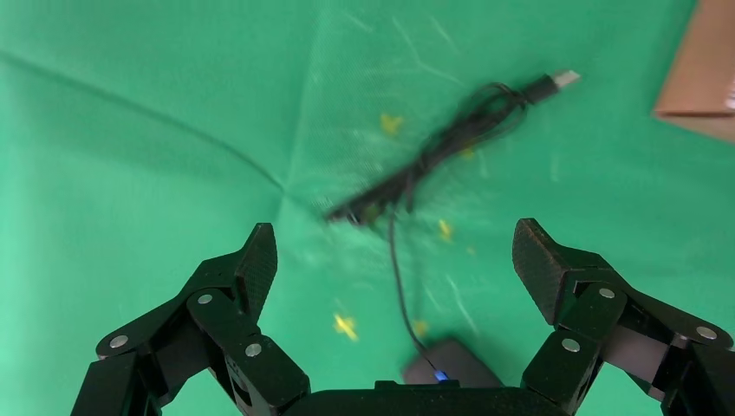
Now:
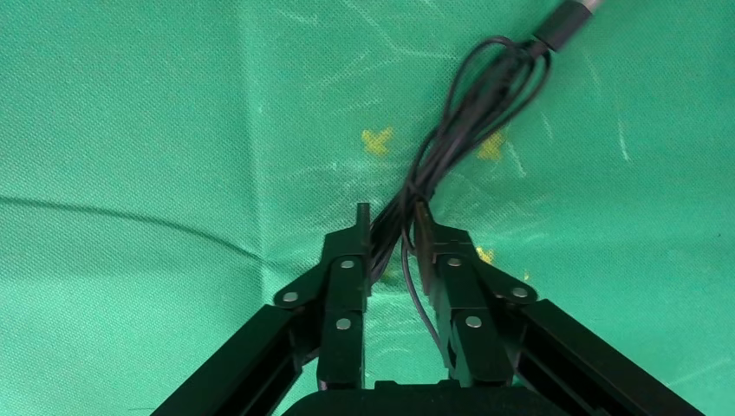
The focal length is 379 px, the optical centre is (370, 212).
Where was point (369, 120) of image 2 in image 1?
[388, 107]
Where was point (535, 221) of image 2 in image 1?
[485, 211]
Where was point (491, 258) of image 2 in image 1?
[449, 231]
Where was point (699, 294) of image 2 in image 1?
hidden
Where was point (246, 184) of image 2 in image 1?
[290, 130]
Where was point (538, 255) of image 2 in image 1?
[482, 237]
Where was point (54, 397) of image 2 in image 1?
[87, 262]
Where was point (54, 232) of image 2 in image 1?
[134, 128]
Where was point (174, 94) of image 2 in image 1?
[258, 50]
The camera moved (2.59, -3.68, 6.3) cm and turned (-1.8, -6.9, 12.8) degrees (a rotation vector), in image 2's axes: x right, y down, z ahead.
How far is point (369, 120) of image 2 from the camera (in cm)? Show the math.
In image 1: (388, 107)
Lens distortion: small
Corrected for the turn = (388, 107) rotated by (1.8, 6.9, -12.8) degrees = (409, 87)
Shift in x = 409 - 369 = 40 px
Pixels from centre = 409 - 370 = 39 px
Depth = (focal length * move right - pixels from centre * move ahead) / shift = (379 * 2.59 - 39 * 6.3) / 40 = (981.61 - 245.7) / 40 = 735.91 / 40 = 18.4 cm
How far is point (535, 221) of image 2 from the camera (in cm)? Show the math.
In image 1: (485, 211)
Lens distortion: small
Corrected for the turn = (485, 211) rotated by (1.8, 6.9, -12.8) degrees = (532, 167)
Shift in y = 167 - 221 = -54 px
Pixels from centre = 167 - 212 = -45 px
Depth = (focal length * move down - pixels from centre * move ahead) / shift = (379 * (-3.68) - (-45) * 6.3) / (-54) = (-1394.72 - (-283.5)) / (-54) = -1111.22 / (-54) = 20.6 cm
